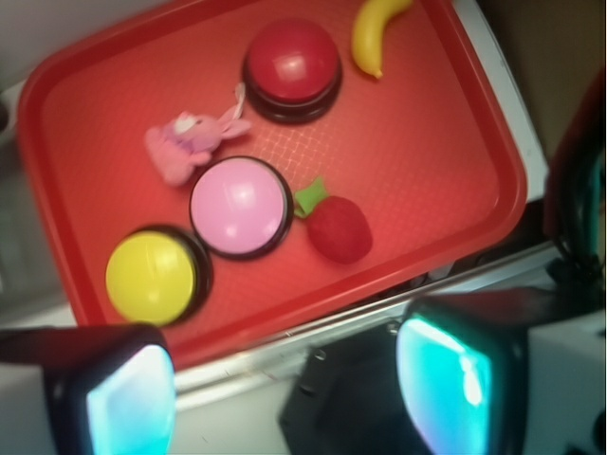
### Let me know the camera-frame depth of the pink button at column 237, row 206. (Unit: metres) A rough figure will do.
0.24 metres, roughly.

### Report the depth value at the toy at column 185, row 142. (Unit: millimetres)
It's 241 millimetres away.

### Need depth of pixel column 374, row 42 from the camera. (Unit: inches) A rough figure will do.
Roughly 10 inches.

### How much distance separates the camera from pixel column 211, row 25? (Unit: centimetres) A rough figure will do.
Close to 27 centimetres.

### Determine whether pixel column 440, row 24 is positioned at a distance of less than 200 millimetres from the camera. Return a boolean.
false

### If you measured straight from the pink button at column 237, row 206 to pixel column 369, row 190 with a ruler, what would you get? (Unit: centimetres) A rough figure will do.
Close to 11 centimetres.

